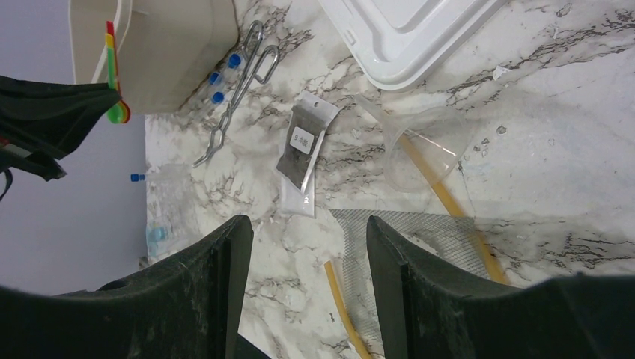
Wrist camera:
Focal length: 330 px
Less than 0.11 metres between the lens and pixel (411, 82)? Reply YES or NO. NO
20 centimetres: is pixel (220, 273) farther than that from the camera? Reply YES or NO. NO
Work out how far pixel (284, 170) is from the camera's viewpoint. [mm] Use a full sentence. Pixel (284, 170) appears at a camera distance of 353 millimetres.
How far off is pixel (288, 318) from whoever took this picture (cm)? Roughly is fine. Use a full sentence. From the viewpoint of this photo, pixel (288, 318) is 38 centimetres away.
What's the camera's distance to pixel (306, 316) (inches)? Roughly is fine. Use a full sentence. Looking through the camera, pixel (306, 316) is about 14 inches away.
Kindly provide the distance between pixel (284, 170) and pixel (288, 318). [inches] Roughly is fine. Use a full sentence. Pixel (288, 318) lies at a distance from pixel (284, 170) of about 7 inches.
